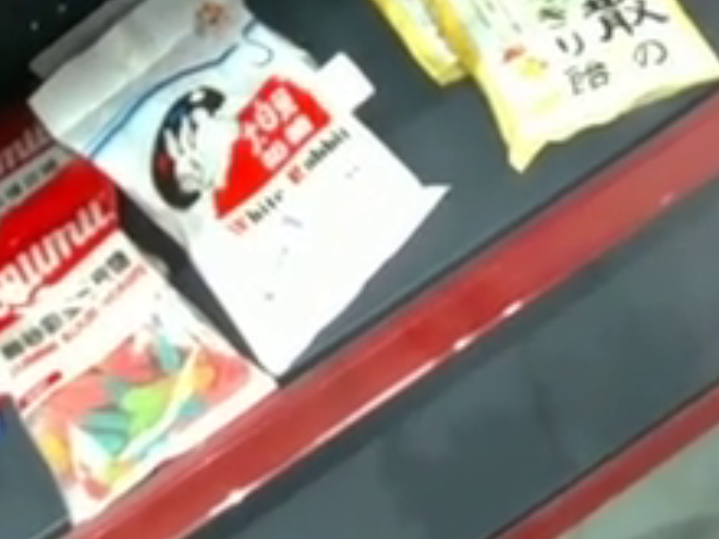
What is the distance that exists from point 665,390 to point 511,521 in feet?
0.577

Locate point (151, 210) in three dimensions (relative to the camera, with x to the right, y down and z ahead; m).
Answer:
(-0.118, -0.032, 0.594)

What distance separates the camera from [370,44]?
661 mm

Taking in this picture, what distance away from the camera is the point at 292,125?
0.598 m

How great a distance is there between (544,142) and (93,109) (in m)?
0.257

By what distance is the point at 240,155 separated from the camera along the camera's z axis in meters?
0.594

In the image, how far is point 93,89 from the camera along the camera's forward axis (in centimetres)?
61.0

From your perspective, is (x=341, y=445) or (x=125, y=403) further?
(x=341, y=445)

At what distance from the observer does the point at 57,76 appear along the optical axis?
0.602 meters

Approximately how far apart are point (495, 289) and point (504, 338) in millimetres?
397

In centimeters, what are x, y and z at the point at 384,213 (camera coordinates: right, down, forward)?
(1.1, -3.0, 59.7)

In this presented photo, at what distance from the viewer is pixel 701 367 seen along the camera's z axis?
3.206 feet

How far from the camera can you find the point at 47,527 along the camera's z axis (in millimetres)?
564

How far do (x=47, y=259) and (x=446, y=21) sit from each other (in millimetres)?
269

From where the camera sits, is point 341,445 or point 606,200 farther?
point 341,445

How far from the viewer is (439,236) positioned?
0.602 m

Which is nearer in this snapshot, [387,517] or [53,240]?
[53,240]

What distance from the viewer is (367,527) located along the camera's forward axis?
3.121ft

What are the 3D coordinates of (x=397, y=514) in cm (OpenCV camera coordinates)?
(2.8, 21.1, 95.4)

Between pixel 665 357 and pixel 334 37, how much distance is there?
478mm

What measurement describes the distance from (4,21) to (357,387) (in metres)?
0.319
